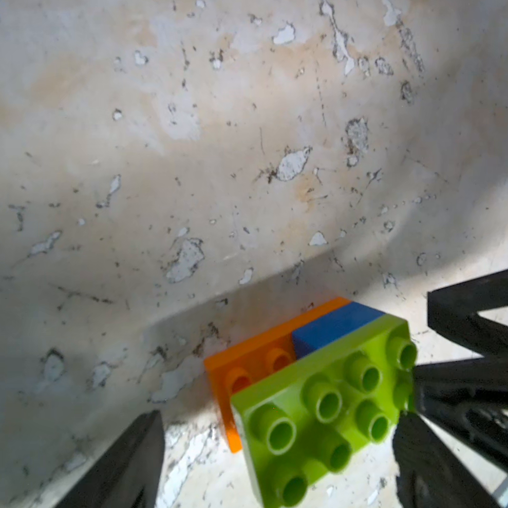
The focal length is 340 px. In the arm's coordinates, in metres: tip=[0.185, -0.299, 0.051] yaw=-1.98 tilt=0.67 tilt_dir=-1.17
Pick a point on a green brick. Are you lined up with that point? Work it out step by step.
Green brick: pixel (326, 405)
Spot straight below the gripper: (284, 430)
Gap right in the image ≈ 0.014 m
Gap up in the image ≈ 0.004 m
Image right, in the arm's axes = (cos(yaw), sin(yaw)) = (cos(-1.98), sin(-1.98)) = (-0.398, -0.917)
Image up, in the arm's axes = (-sin(yaw), cos(yaw)) = (0.917, -0.398)
Move = gap right * image right + gap up * image up = 0.014 * (-0.398, -0.917) + 0.004 * (0.917, -0.398) = (-0.002, -0.014) m
New position = tip + move = (0.185, -0.299) + (-0.002, -0.014) = (0.183, -0.313) m
Distance to move = sqrt((-0.002)^2 + (-0.014)^2) = 0.014 m
Lined up (within 0.02 m)? 0.014 < 0.02, so yes
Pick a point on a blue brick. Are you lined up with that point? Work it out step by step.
Blue brick: pixel (354, 315)
Spot straight below the gripper: (284, 430)
Gap right in the image ≈ 0.038 m
Gap up in the image ≈ 0.022 m
Image right, in the arm's axes = (cos(yaw), sin(yaw)) = (cos(-1.98), sin(-1.98)) = (-0.398, -0.917)
Image up, in the arm's axes = (-sin(yaw), cos(yaw)) = (0.917, -0.398)
Move = gap right * image right + gap up * image up = 0.038 * (-0.398, -0.917) + 0.022 * (0.917, -0.398) = (0.005, -0.044) m
New position = tip + move = (0.185, -0.299) + (0.005, -0.044) = (0.190, -0.343) m
Distance to move = sqrt(0.005^2 + (-0.044)^2) = 0.044 m
Lined up (within 0.02 m)? 0.044 >= 0.02, so no
